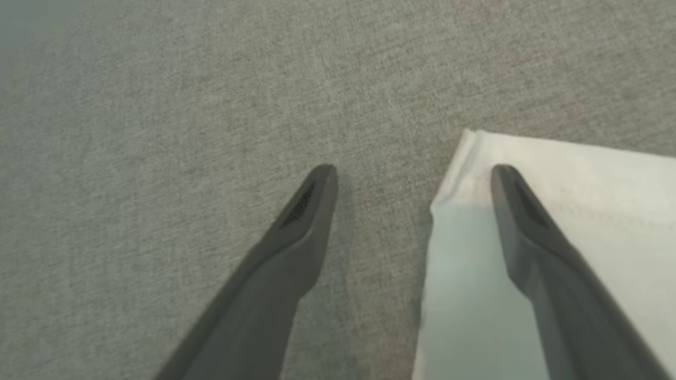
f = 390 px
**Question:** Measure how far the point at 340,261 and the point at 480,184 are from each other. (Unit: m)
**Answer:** 0.04

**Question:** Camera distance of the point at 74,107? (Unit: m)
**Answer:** 0.16

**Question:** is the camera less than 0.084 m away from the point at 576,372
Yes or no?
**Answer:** Yes.

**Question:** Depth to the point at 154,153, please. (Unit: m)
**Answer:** 0.14

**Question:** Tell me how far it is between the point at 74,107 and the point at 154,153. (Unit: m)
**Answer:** 0.05

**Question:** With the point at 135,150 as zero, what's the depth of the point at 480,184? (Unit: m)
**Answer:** -0.04

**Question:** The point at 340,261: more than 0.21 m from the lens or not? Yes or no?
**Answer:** No.

